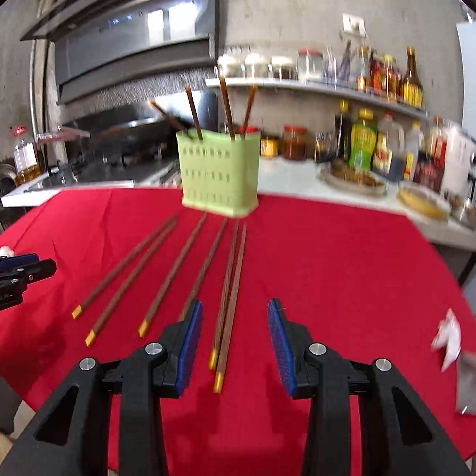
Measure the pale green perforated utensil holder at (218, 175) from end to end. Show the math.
True size ~ 14.1 cm
Edge pixels: (180, 172), (258, 175)
Size in pixels = sqrt((258 - 180)**2 + (175 - 172)**2) = 78 px
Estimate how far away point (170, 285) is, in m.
0.25
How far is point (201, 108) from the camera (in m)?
0.76
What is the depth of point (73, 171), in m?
0.74
